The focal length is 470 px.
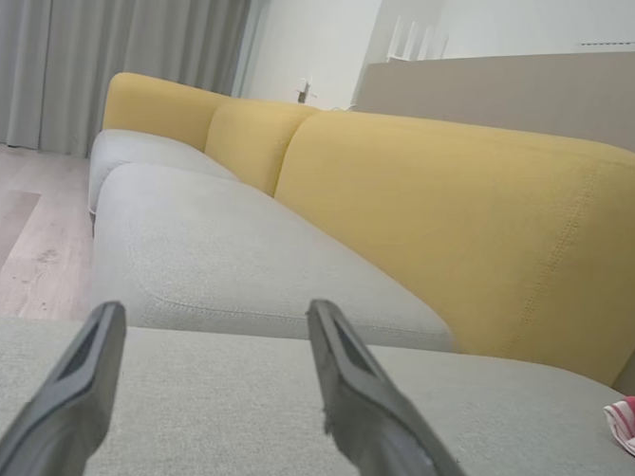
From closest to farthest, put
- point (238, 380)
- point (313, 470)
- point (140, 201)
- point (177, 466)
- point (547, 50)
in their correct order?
point (177, 466), point (313, 470), point (238, 380), point (140, 201), point (547, 50)

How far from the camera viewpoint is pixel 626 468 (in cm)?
42.8

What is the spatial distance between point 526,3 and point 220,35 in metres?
2.384

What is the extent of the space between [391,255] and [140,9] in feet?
9.943

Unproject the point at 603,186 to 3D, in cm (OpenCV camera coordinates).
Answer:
(41.2, -7.3, 78.6)

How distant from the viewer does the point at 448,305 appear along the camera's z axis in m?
0.907

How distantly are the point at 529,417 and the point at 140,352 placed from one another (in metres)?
0.361

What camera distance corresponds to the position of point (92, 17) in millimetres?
3071

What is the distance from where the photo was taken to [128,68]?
3.252m

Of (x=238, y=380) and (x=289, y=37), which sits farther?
(x=289, y=37)

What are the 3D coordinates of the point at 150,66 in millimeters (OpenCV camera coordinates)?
(-1210, -1261, 3324)

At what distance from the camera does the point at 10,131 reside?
2.966 m

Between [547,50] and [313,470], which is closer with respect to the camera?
[313,470]

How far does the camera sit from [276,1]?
3.024 metres

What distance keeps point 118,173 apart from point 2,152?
1967 millimetres

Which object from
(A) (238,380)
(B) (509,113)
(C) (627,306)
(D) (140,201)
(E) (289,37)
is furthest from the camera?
(E) (289,37)

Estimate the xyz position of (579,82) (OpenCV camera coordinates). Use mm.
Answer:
(559, -335, 1170)

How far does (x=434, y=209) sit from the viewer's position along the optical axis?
1.000 metres

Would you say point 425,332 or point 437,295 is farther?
point 437,295

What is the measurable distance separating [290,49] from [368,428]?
9.259ft

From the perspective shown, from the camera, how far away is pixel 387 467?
0.070m

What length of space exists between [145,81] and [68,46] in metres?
0.942

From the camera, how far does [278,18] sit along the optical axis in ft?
9.641
